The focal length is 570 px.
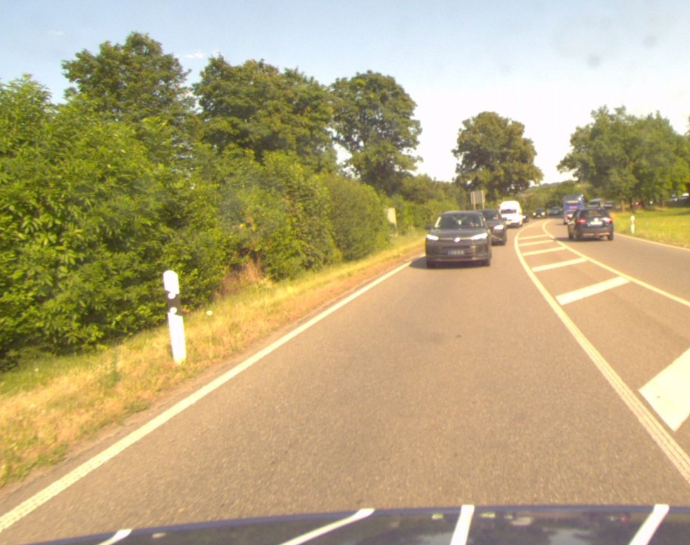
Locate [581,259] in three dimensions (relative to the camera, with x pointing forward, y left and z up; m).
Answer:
(16.84, -7.45, 0.35)

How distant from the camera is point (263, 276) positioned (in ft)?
50.9

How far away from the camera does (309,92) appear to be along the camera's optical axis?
183 ft

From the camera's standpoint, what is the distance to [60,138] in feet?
25.3

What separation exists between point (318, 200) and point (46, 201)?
1144 centimetres

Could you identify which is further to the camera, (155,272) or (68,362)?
(155,272)

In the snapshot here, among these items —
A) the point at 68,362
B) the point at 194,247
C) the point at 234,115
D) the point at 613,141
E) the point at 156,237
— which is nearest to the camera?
the point at 68,362

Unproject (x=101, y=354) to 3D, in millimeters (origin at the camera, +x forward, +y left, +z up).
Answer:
(8826, 3136, -1064)

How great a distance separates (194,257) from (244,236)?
375 centimetres

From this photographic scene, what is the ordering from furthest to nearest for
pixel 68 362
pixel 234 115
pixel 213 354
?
pixel 234 115, pixel 68 362, pixel 213 354

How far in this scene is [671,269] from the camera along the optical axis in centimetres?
1307

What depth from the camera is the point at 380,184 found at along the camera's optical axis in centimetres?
5904

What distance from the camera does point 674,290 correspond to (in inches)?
394

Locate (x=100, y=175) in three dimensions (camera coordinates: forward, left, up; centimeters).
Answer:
(811, 298, 128)

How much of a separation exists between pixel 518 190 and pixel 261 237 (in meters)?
66.7

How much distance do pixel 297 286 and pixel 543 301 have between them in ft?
22.4

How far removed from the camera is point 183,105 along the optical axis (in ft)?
161

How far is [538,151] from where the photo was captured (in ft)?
235

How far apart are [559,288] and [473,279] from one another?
3.03m

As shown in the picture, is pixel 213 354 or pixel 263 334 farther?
pixel 263 334

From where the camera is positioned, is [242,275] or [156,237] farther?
[242,275]

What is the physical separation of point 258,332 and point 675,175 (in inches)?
3108

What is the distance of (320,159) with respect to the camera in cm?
5743
